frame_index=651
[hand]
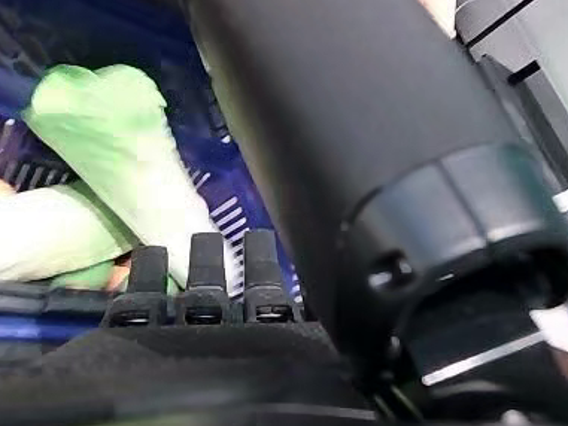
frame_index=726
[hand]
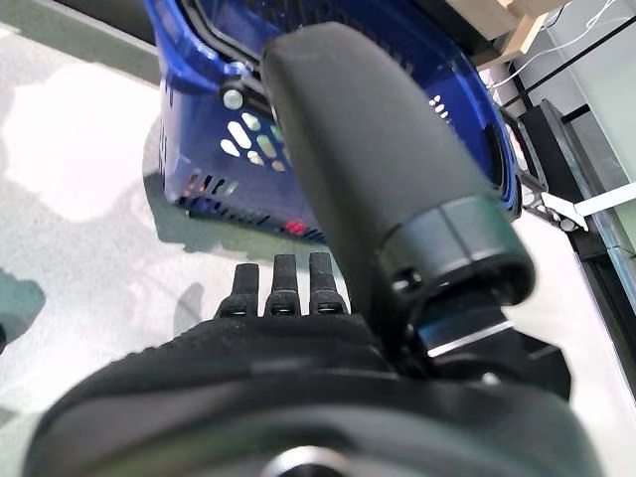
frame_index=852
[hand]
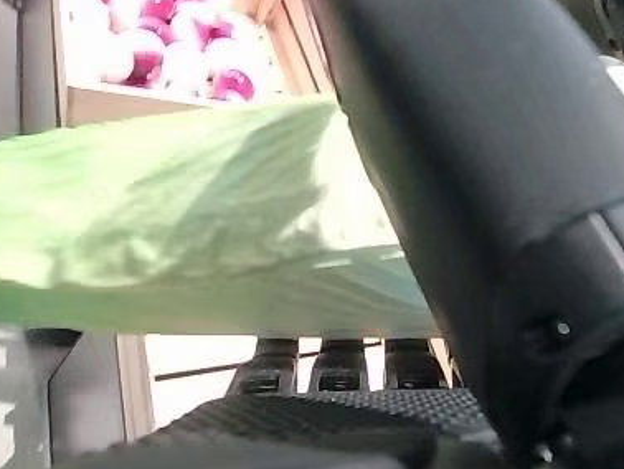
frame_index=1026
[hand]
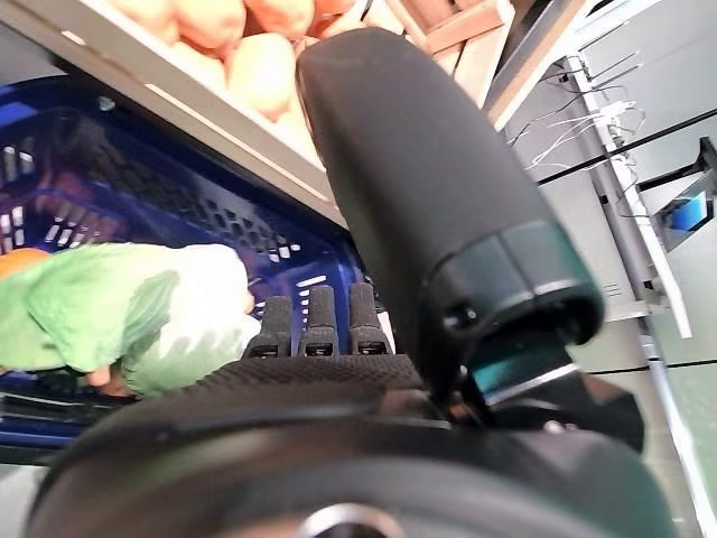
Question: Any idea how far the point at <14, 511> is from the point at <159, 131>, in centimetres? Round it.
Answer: Approx. 43 cm

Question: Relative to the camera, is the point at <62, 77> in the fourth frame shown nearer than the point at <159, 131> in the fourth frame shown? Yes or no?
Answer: Yes

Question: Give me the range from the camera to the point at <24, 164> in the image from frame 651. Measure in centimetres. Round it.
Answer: Approx. 47 cm

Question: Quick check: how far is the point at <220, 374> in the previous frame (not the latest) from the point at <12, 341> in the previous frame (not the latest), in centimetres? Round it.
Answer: Approx. 39 cm

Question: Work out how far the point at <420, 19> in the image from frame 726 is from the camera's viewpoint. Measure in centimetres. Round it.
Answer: Approx. 40 cm

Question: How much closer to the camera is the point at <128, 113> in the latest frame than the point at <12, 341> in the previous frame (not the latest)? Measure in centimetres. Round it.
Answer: 42 cm

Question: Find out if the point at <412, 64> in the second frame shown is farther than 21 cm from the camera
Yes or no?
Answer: Yes

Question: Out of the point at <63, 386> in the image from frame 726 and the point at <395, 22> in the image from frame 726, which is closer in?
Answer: The point at <63, 386> in the image from frame 726

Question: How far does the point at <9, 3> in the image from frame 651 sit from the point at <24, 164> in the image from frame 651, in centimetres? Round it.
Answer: Approx. 19 cm

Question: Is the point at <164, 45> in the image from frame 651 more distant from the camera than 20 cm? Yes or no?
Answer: Yes

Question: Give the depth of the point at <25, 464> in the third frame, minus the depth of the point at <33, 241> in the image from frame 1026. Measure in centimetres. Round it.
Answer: 31 cm

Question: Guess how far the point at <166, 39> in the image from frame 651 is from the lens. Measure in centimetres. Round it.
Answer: Approx. 39 cm

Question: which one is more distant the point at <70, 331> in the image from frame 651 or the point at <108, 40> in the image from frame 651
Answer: The point at <108, 40> in the image from frame 651

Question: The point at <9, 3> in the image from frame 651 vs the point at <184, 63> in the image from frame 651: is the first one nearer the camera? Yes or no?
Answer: Yes

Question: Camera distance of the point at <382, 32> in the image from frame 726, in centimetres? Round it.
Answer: Approx. 41 cm

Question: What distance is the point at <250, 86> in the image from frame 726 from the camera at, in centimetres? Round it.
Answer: Approx. 19 cm

